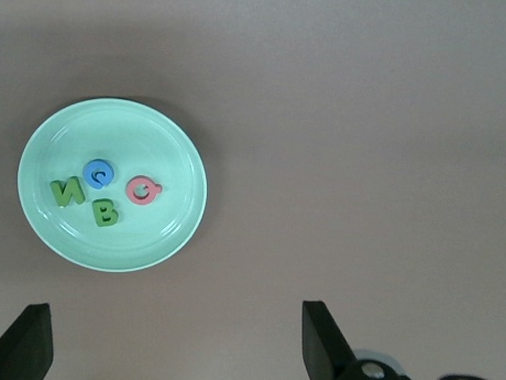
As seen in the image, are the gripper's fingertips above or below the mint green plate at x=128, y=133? The gripper's fingertips appear below the mint green plate at x=128, y=133 in the image.
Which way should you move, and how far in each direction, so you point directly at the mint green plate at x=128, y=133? That's 0.068 m left and 0.048 m up.
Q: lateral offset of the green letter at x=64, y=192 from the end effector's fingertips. Probably 0.140 m left.
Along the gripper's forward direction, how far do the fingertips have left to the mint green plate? Looks like 0.298 m.
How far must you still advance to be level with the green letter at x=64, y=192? Estimated 0.304 m.
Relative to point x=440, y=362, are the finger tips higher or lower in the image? In the image, the finger tips appear higher than point x=440, y=362.
